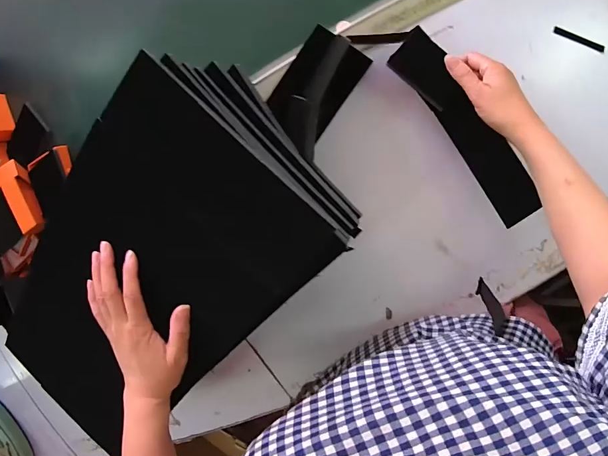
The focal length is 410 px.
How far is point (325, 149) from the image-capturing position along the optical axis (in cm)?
51.2

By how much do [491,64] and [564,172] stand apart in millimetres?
149

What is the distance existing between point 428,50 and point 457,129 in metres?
0.098

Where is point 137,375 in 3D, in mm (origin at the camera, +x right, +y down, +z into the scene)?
(-181, 157, 390)

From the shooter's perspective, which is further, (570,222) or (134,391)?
(134,391)

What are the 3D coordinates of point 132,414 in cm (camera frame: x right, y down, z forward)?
(-19.3, 20.3, 38.5)

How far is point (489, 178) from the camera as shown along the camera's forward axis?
0.422m

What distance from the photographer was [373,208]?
0.519 meters

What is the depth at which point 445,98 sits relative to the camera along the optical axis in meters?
0.428

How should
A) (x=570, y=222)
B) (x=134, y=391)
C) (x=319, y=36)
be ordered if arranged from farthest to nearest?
(x=319, y=36)
(x=134, y=391)
(x=570, y=222)

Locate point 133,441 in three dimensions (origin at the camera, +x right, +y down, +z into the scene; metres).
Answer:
(-0.193, 0.230, 0.371)

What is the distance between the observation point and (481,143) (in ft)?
1.375

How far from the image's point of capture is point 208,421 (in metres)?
0.663

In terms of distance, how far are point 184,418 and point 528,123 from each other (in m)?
0.724

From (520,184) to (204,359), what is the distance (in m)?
0.427

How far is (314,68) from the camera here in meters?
0.464

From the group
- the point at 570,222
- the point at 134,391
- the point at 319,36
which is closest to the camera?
the point at 570,222

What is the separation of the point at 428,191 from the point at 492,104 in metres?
0.149

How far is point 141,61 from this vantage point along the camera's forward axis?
350mm

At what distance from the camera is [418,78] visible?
427 millimetres

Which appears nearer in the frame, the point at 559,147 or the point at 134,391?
the point at 559,147

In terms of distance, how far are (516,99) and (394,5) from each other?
0.203 meters
